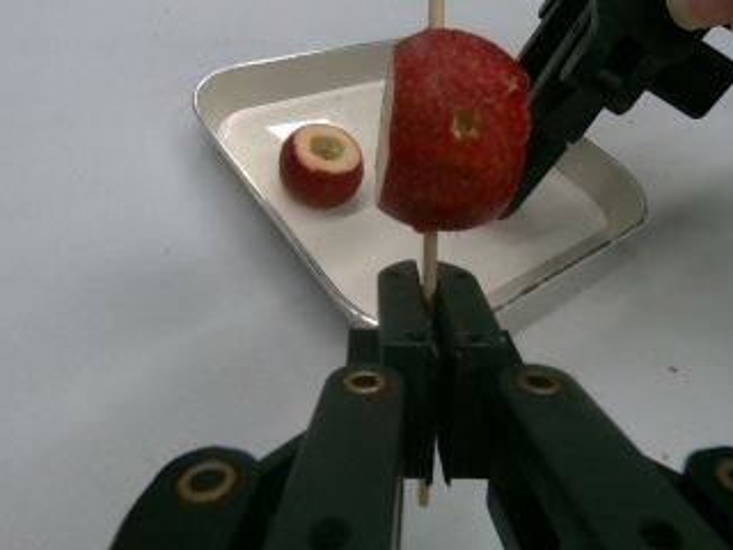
Prompt: I'd like the distance from the camera to the surface at (x=209, y=438).
(A) 0.085 metres
(B) 0.130 metres
Response: (B) 0.130 metres

Prompt: Camera distance of the surface at (x=95, y=225)?
(A) 0.168 metres
(B) 0.083 metres
Response: (A) 0.168 metres

Prompt: If you measured straight from the surface at (x=172, y=239) to the surface at (x=95, y=225) with a ruler, what would you get?
(A) 0.013 metres
(B) 0.026 metres
(C) 0.054 metres
(D) 0.110 metres
Response: (B) 0.026 metres

Prompt: Estimate how far from the lens the surface at (x=537, y=74) is.
(A) 0.419 metres
(B) 0.194 metres
(C) 0.902 metres
Response: (B) 0.194 metres

Prompt: Need depth of the surface at (x=571, y=372) from the camera.
(A) 0.044 metres
(B) 0.164 metres
(C) 0.085 metres
Response: (B) 0.164 metres

Prompt: How far from the camera would you say the surface at (x=376, y=230) is?
(A) 0.350 metres
(B) 0.186 metres
Response: (B) 0.186 metres

Prompt: Estimate depth: the surface at (x=172, y=239).
(A) 0.170 metres
(B) 0.108 metres
(C) 0.421 metres
(D) 0.267 metres
Response: (A) 0.170 metres

